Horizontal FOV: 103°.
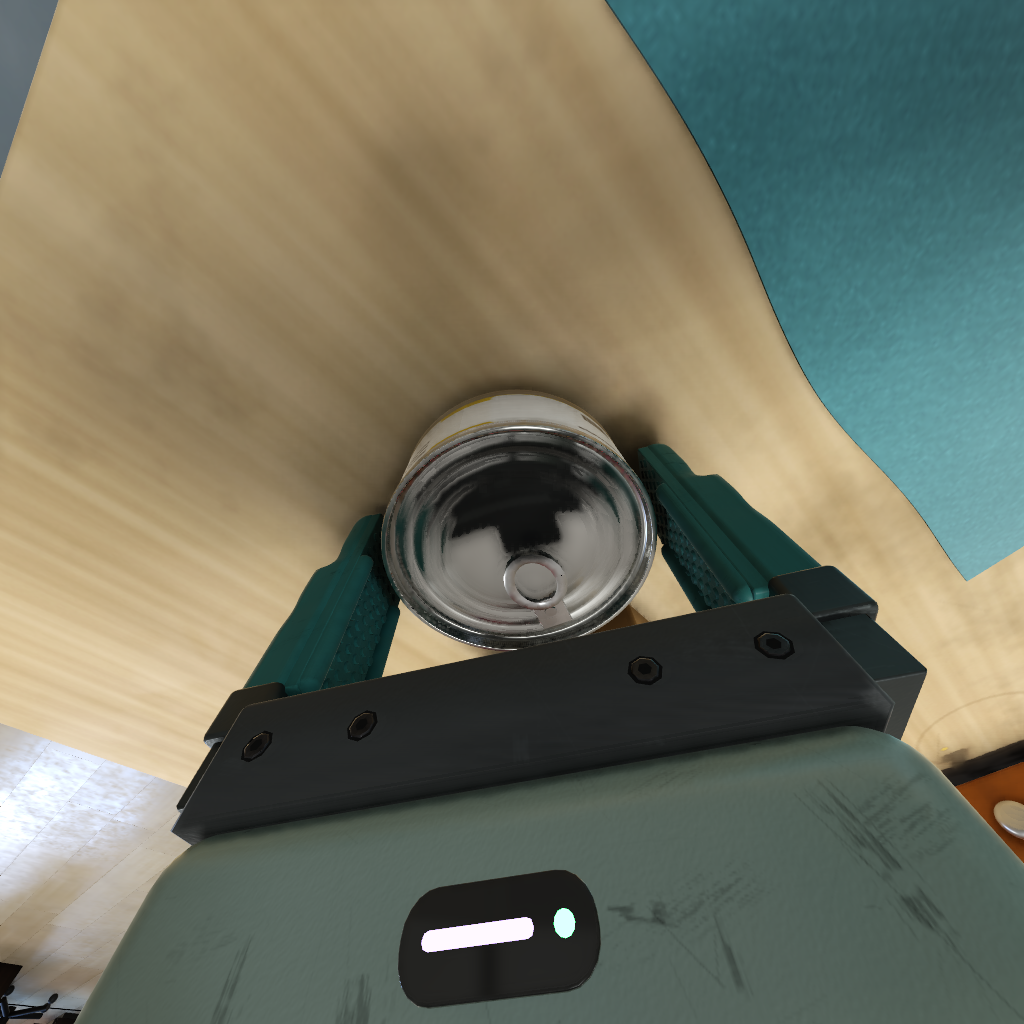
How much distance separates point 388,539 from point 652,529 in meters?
0.080

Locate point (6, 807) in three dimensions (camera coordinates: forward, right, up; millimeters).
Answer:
(1748, -2177, -1273)

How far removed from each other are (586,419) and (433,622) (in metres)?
0.086

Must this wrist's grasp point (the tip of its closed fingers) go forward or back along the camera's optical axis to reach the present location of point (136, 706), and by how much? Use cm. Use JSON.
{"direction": "forward", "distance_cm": 6.1}

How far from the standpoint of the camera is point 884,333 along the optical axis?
0.132 meters

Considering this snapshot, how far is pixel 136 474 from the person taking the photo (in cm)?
14.9

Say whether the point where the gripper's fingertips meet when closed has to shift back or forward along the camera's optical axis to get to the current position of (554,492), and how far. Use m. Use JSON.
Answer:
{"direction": "back", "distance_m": 0.034}

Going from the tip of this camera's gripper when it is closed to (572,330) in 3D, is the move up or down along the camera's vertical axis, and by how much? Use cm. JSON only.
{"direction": "up", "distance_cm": 5.8}

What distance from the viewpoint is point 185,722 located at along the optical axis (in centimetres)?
22.2

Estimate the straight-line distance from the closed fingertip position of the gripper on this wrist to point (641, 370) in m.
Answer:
0.066

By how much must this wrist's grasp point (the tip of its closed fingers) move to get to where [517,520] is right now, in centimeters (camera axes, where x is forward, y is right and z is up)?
(-3.0, 0.1, -0.2)

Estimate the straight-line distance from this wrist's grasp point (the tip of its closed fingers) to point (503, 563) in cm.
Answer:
2.8

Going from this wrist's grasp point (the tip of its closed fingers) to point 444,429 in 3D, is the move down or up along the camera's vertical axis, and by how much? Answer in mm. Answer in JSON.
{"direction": "up", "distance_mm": 25}

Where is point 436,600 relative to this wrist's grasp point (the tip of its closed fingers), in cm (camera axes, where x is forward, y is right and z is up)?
(-1.5, -2.7, -3.0)

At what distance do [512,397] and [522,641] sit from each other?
0.087 meters

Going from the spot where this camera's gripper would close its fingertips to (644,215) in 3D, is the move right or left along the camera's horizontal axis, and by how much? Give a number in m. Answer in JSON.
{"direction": "right", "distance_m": 0.036}

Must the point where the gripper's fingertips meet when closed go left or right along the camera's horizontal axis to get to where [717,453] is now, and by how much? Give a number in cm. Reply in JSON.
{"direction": "right", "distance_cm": 7.6}

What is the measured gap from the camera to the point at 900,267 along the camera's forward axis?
123 millimetres

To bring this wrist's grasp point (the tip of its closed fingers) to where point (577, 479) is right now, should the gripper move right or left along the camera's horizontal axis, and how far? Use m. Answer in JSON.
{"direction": "right", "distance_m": 0.018}

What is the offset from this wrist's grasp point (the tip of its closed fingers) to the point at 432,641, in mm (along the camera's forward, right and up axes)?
(43, -40, -62)
